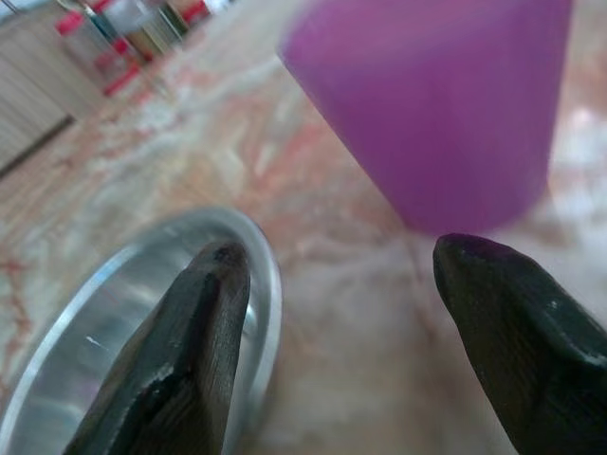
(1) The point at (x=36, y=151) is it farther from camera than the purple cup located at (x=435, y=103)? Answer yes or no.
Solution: Yes.
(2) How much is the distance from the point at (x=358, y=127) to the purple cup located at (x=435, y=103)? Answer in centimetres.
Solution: About 2.2 cm apart.
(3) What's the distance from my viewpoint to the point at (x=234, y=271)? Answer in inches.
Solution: Approximately 3.4 in.
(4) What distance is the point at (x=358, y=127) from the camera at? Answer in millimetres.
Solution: Somewhere near 101 mm.
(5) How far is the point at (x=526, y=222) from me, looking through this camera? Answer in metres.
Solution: The point at (x=526, y=222) sits about 0.128 m away.
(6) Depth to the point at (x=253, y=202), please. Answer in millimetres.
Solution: Its depth is about 221 mm.
